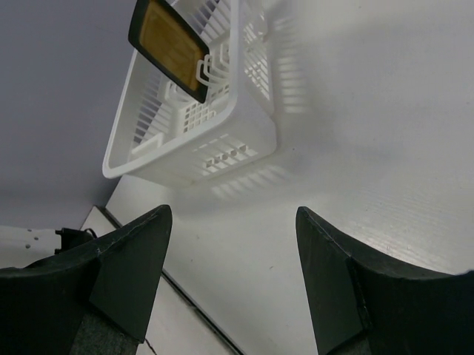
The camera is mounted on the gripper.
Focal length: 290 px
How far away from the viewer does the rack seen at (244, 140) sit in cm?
41.2 centimeters
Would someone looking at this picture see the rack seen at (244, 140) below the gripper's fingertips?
no
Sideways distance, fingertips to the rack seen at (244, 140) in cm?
right: 0.6 centimeters
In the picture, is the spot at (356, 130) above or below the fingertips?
above
